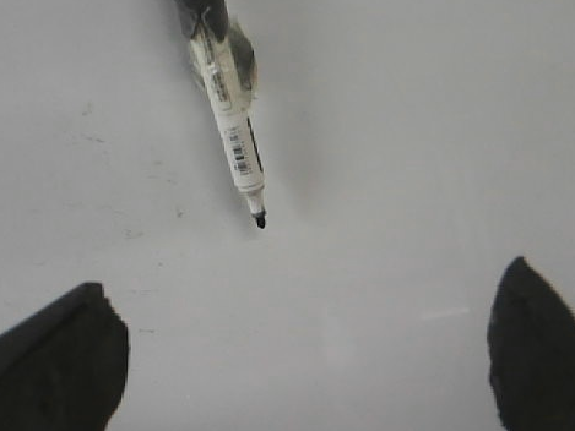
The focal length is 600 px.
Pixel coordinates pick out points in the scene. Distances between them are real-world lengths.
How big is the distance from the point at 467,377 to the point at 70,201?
24.7cm

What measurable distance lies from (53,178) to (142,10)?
90mm

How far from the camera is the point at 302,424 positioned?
364 millimetres

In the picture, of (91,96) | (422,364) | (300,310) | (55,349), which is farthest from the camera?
(422,364)

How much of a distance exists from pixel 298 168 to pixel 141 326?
0.392ft

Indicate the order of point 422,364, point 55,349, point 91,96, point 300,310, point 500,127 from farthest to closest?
1. point 422,364
2. point 300,310
3. point 500,127
4. point 91,96
5. point 55,349

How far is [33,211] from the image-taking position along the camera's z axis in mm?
294

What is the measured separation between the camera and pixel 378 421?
1.214ft

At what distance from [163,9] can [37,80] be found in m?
0.07

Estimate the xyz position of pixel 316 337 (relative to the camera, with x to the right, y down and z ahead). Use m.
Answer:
(0.017, 0.068, 0.340)

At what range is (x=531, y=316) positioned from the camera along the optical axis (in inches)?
3.76

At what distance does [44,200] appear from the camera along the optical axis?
0.960 ft

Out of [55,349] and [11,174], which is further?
[11,174]

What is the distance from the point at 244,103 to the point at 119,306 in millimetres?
131

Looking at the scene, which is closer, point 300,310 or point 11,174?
point 11,174

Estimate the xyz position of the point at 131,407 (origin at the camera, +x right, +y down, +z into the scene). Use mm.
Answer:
(-86, 107, 345)

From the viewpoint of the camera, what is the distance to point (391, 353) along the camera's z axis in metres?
0.35

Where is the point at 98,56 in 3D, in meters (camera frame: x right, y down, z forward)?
(-0.084, -0.071, 0.269)

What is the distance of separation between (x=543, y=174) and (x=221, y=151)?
169 mm

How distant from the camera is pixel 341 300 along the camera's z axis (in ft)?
1.09

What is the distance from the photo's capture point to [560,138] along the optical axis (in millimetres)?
306

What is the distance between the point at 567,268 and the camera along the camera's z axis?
33.9 cm
